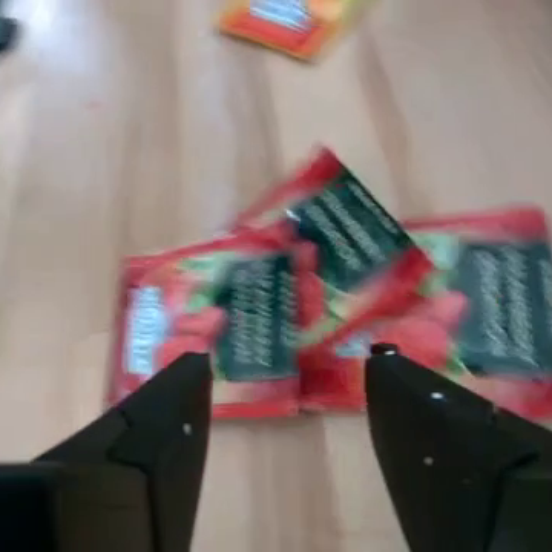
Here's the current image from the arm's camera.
Taken left-right from the claw, the red tea sachet at x=209, y=292 is located 22 mm to the left.
Moving straight along its axis, the tool tip reaches the level of the red tea sachet at x=209, y=292 after 68 mm.
